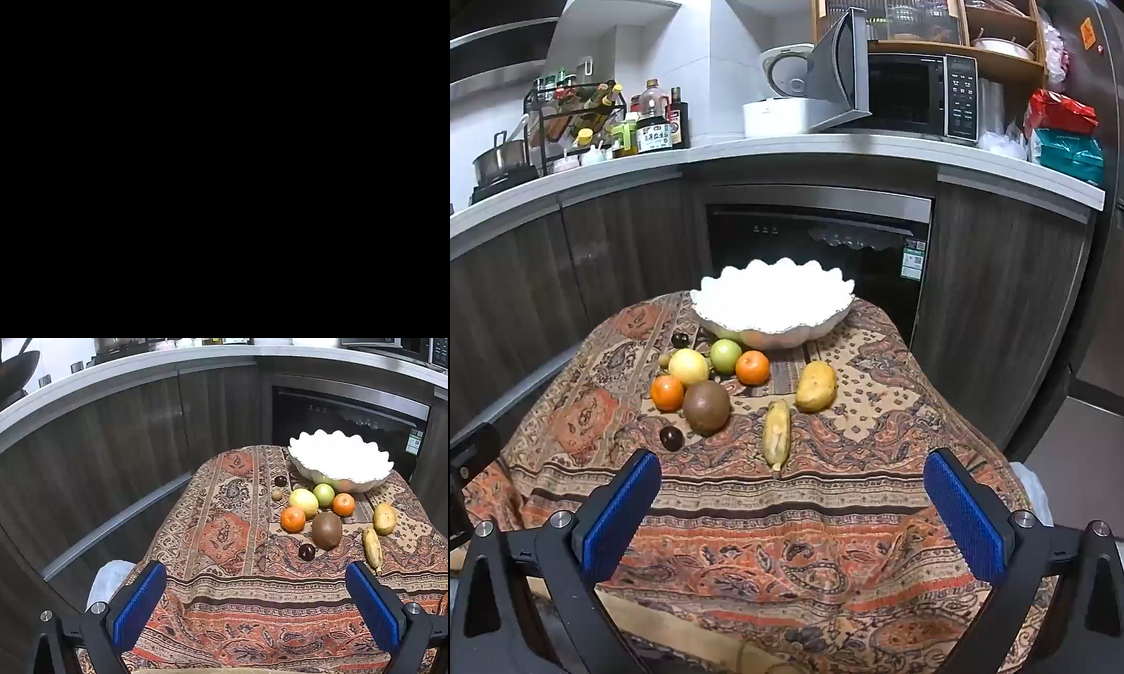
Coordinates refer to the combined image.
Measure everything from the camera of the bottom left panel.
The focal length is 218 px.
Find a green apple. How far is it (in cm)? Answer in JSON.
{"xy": [324, 494], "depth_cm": 43.9}
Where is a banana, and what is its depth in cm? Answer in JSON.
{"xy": [373, 547], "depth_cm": 32.9}
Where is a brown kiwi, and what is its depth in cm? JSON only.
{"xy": [327, 530], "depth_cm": 34.8}
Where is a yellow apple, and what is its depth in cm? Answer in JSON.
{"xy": [303, 502], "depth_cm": 41.0}
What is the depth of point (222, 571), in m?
0.333
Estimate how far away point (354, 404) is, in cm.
62.9
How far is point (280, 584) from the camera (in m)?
0.309
